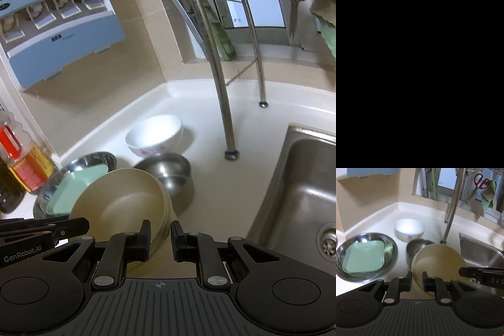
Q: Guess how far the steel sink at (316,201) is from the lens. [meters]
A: 0.415m
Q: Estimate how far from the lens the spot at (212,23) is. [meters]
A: 0.446m
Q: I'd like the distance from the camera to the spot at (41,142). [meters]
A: 0.490m
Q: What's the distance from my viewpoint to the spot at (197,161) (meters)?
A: 0.384m
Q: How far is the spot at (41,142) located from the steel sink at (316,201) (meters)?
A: 0.798m
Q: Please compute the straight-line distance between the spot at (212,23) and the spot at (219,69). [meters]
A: 0.339m
